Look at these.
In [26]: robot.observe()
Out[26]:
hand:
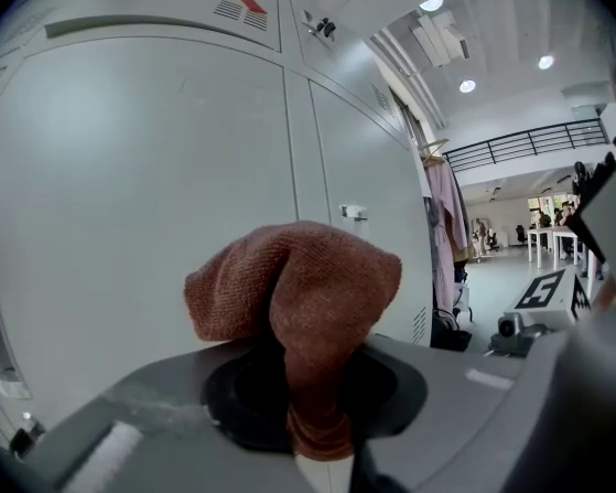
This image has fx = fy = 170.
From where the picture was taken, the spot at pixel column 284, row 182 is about one hundred nine millimetres away.
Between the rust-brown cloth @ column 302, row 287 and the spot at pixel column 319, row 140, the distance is one hundred twenty-seven millimetres.
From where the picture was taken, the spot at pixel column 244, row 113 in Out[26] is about ninety-one millimetres away.
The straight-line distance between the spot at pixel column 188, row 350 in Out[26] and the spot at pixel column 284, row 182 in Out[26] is one hundred eighteen millimetres.
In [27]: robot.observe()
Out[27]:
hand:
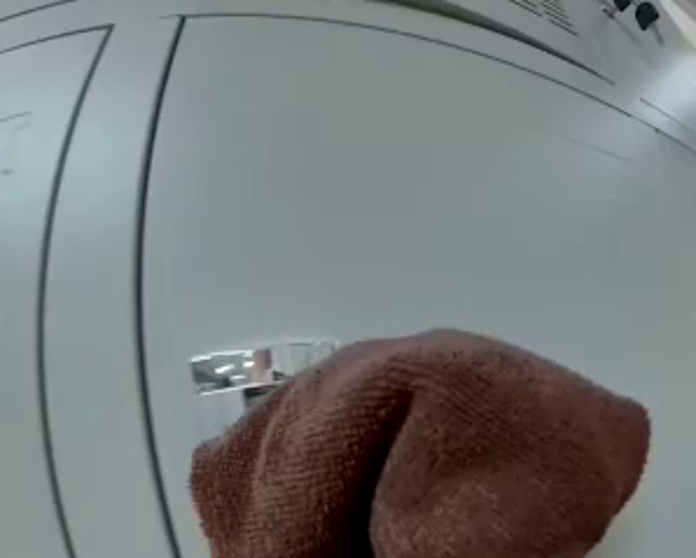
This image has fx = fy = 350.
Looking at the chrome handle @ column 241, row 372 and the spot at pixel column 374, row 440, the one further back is the chrome handle @ column 241, row 372.
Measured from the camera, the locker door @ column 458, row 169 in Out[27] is one hundred forty-one millimetres away.
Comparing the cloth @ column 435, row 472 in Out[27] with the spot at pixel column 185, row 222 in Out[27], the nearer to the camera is the cloth @ column 435, row 472 in Out[27].
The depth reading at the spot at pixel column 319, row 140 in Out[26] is one hundred thirty-one millimetres.
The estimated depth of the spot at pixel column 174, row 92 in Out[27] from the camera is one hundred thirty-one millimetres.
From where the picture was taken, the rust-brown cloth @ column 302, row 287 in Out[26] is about sixty-eight millimetres away.
